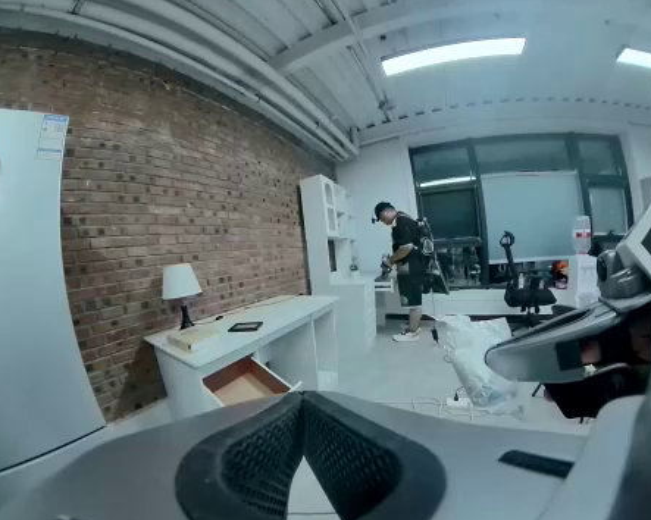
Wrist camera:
Question: What is the distance between the camera and the drawer located at column 246, row 382?
1: 0.893 m
2: 0.483 m
Answer: 1

Question: depth of the spot at column 181, row 246
1: 1.167 m
2: 1.965 m
Answer: 1

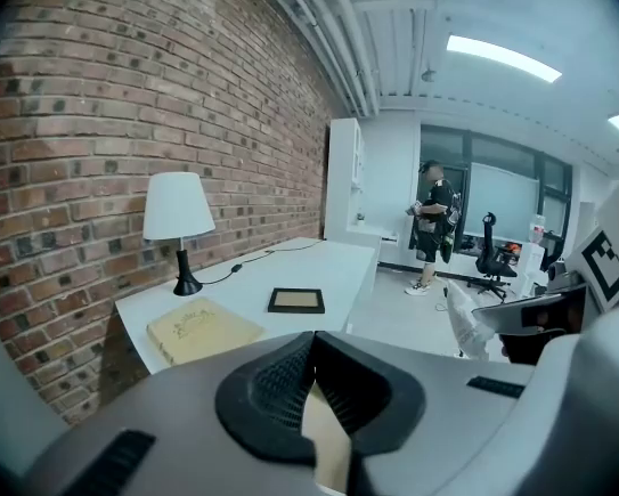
Question: What is the distance between the camera and the spot at column 249, row 177?
1: 0.822 m
2: 1.245 m
3: 0.358 m
4: 0.542 m
Answer: 1

Question: depth of the spot at column 226, row 363
1: 0.042 m
2: 0.068 m
3: 0.027 m
Answer: 2

